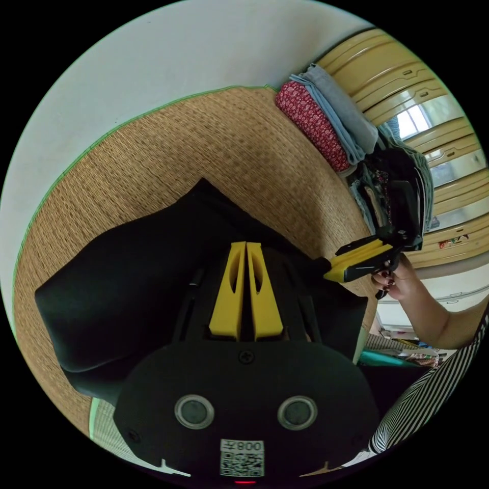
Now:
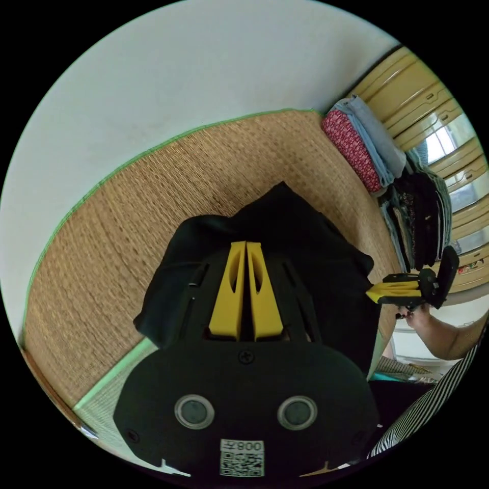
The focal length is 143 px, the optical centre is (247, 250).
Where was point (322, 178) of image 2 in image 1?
[273, 160]
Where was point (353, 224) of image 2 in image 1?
[316, 213]
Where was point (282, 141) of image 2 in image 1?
[219, 123]
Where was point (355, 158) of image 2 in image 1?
[317, 134]
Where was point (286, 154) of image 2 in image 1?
[221, 137]
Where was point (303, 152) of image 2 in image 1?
[246, 132]
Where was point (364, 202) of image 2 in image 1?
[330, 184]
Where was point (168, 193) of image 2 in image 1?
[78, 223]
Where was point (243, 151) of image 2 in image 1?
[161, 143]
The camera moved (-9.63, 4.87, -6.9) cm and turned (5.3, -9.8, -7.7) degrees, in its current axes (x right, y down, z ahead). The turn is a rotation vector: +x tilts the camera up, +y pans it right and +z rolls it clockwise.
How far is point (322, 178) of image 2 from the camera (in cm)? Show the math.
Same point in image 1: (273, 160)
Lens distortion: too large to triangulate
Estimated depth ≈ 40.6 cm
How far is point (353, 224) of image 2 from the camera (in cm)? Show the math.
Same point in image 1: (316, 213)
Lens distortion: too large to triangulate
Estimated depth ≈ 41.9 cm
